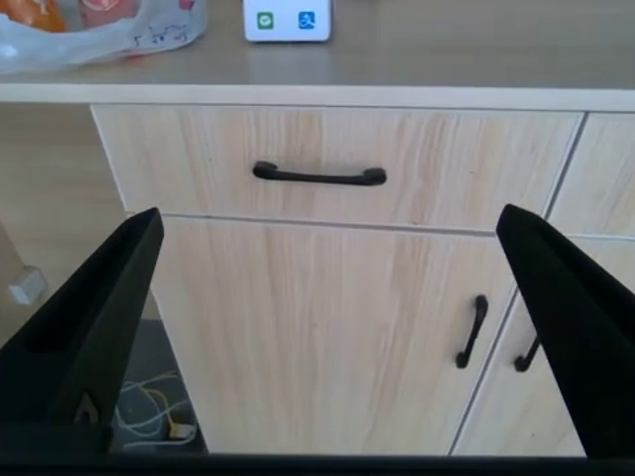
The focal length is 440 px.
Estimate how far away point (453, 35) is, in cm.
48.6
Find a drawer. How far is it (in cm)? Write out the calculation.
Pixel: (467, 163)
Opposite edges: (112, 163), (556, 171)
Apparent size = √((556 − 112)² + (171 − 163)²) = 444 px
Real size ≈ 44.1 cm
Depth = focal length × real size ÷ apparent size = 440 × 44.1 ÷ 444 = 43.7 cm
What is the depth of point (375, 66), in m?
0.419
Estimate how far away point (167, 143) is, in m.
0.430
